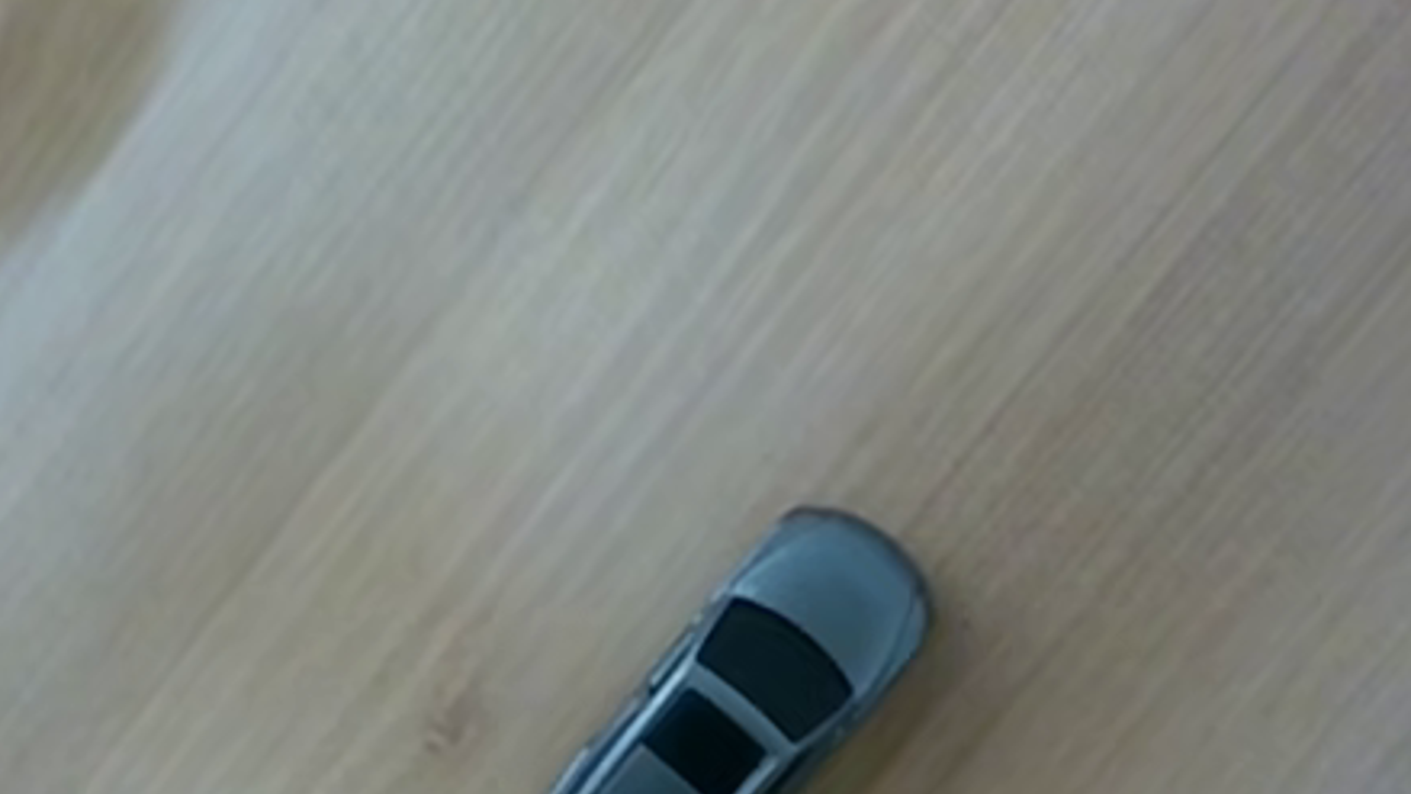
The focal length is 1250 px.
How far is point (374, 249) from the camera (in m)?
0.200
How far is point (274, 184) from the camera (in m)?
0.205
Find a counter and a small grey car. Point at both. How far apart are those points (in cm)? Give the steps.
Counter: at (1284, 268), depth ≈ 17.5 cm
Small grey car: at (727, 724), depth ≈ 16.1 cm
Offset across the image ≈ 10.0 cm
Depth offset = 17.5 − 16.1 = 1.4 cm
Straight-line distance = √(offset across the image² + depth offset²) = √(10.0² + 1.4²) = 10.1 cm
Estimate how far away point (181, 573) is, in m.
0.201
